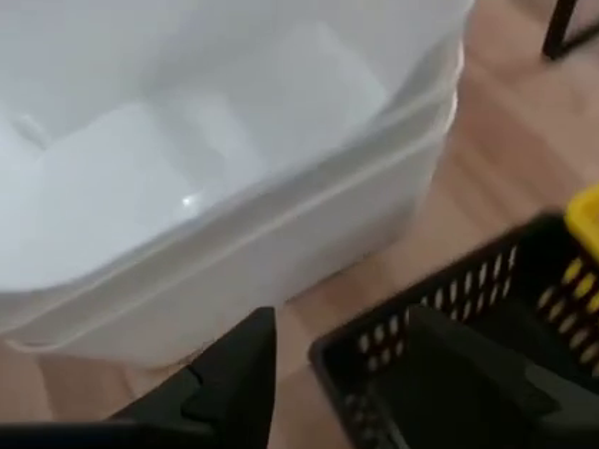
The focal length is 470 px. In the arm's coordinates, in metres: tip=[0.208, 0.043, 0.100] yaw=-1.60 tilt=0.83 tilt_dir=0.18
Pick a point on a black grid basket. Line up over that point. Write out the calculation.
Black grid basket: pixel (359, 362)
Where the gripper would land: (387, 398)
Offset right in the picture ≈ -0.009 m
Offset up in the picture ≈ 0.012 m
Picture right, in the arm's axes = (cos(yaw), sin(yaw)) = (cos(-1.60), sin(-1.60)) = (-0.029, -1.000)
Picture up, in the arm's axes = (-sin(yaw), cos(yaw)) = (1.000, -0.029)
Move = offset right × picture right + offset up × picture up = -0.009 × (-0.029, -1.000) + 0.012 × (1.000, -0.029) = (0.012, 0.009) m
New position = tip + move = (0.208, 0.043) + (0.012, 0.009) = (0.220, 0.052) m
Length of the move = √(0.012² + 0.009²) = 0.015 m
Lined up before the move (within 0.02 m)? 0.015 < 0.02, so yes
